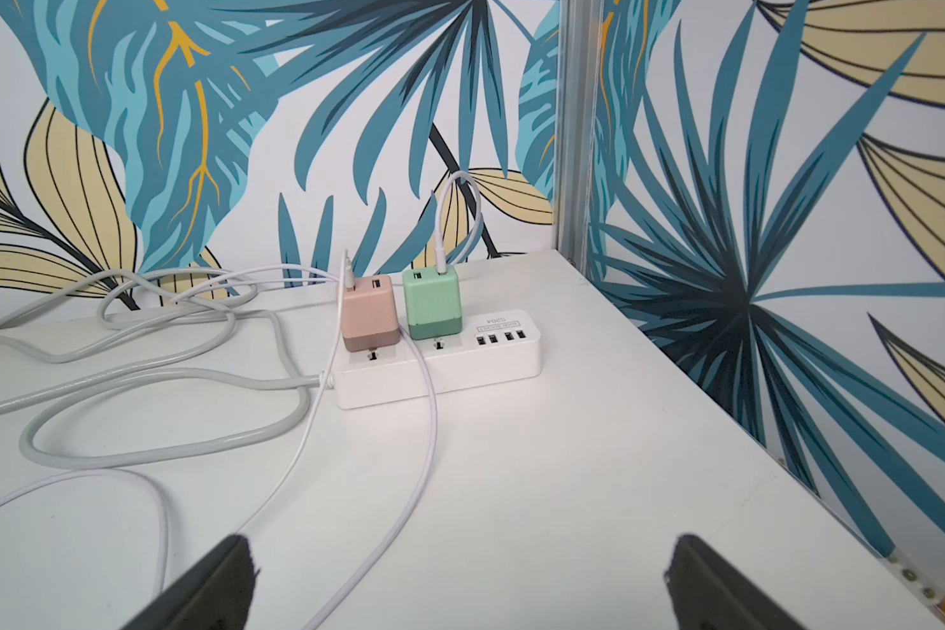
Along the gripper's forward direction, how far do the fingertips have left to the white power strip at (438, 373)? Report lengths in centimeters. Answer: 21.0cm.
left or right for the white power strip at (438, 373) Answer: Left.
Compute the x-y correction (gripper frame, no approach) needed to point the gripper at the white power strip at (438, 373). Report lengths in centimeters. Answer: Left by 1.8cm, down by 9.7cm.
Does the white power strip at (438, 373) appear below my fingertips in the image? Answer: No.
